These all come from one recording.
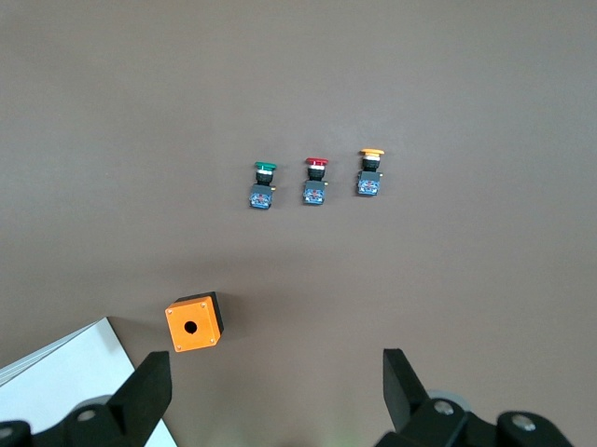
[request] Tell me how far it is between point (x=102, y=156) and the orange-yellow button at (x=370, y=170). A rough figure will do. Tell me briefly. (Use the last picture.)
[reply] Around 0.47 m, point to point.
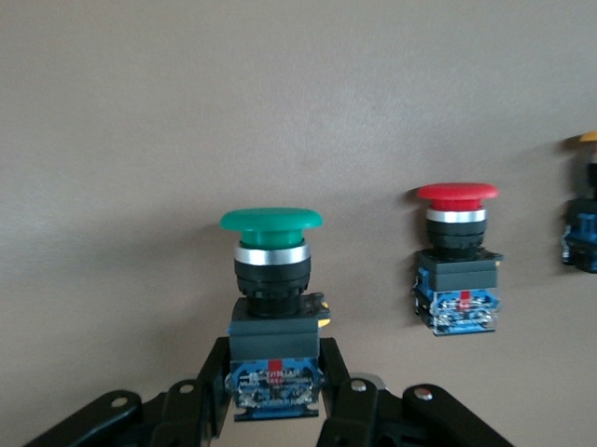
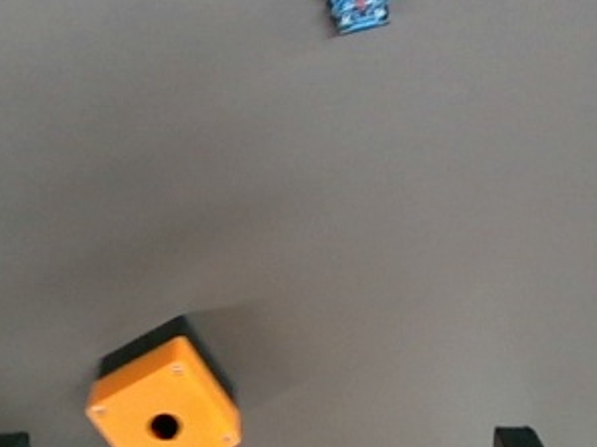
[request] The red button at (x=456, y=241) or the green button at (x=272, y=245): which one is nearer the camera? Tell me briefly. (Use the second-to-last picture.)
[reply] The green button, I think.
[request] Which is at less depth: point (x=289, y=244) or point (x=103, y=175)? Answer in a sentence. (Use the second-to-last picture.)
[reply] That's point (x=289, y=244).
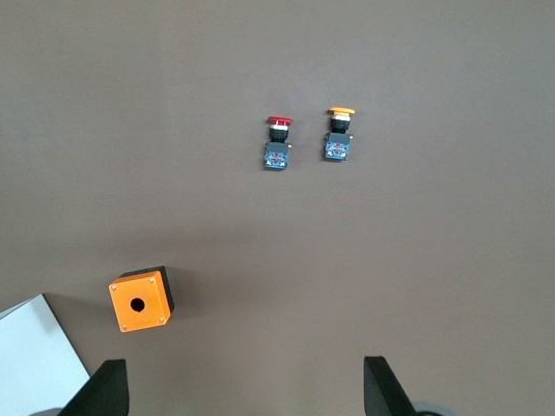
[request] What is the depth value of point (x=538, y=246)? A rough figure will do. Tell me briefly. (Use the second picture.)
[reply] Maybe 0.21 m.
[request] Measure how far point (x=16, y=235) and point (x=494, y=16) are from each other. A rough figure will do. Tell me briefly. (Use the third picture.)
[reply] Just about 0.36 m.
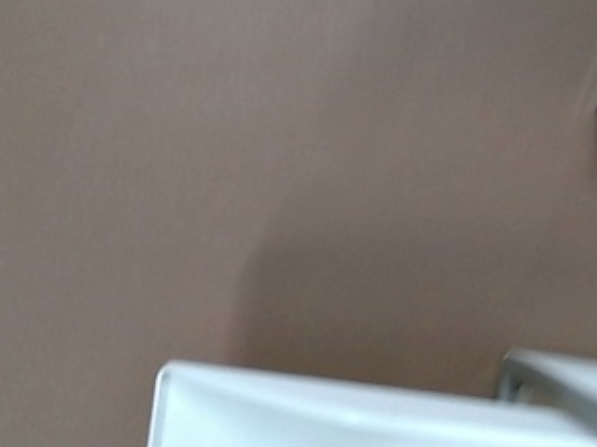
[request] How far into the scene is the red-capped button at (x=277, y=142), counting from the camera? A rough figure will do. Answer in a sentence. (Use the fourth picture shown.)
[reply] It's about 0.61 m away.
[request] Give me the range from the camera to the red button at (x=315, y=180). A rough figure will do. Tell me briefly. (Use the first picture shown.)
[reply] Estimated at 0.62 m.
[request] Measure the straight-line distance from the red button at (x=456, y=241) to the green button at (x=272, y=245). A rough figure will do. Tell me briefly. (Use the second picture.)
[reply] Straight line: 0.10 m.
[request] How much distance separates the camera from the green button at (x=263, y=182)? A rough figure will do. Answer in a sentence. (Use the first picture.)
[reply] Its depth is about 0.62 m.
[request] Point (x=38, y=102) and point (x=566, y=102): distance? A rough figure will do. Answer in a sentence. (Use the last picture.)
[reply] My estimate is 0.27 m.
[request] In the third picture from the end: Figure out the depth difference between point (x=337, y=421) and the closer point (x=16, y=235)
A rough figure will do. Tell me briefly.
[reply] Roughly 0.08 m farther from the camera.
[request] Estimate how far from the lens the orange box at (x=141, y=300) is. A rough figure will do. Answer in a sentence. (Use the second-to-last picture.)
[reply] It's about 0.61 m away.
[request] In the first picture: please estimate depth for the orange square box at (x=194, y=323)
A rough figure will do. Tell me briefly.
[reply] About 0.61 m from the camera.
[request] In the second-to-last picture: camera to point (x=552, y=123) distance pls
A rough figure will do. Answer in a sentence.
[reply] The camera is 0.64 m from point (x=552, y=123).
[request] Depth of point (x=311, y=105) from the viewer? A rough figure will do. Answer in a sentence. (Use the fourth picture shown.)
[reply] The camera is 0.63 m from point (x=311, y=105).
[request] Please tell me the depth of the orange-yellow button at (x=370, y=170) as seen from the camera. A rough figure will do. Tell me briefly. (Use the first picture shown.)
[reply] Estimated at 0.61 m.
